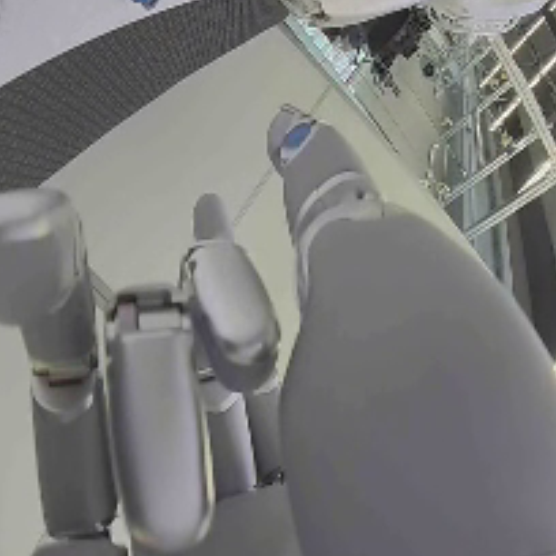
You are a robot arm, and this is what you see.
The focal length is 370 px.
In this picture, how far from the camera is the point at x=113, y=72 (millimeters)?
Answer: approximately 305 millimeters
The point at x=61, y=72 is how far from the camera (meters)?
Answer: approximately 0.232 meters
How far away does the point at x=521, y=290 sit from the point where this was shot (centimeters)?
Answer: approximately 207.2 centimeters
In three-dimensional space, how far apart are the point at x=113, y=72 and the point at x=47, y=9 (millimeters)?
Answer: approximately 134 millimeters
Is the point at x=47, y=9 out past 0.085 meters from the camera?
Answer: yes
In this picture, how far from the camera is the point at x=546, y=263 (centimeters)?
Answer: approximately 201.5 centimeters
